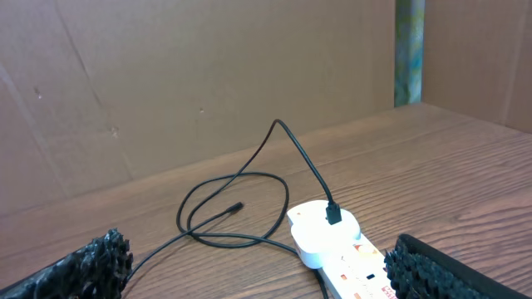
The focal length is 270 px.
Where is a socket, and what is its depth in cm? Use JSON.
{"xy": [353, 262], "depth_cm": 26.6}
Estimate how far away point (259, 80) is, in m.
0.59
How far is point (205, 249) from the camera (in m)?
0.36
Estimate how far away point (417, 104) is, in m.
0.66
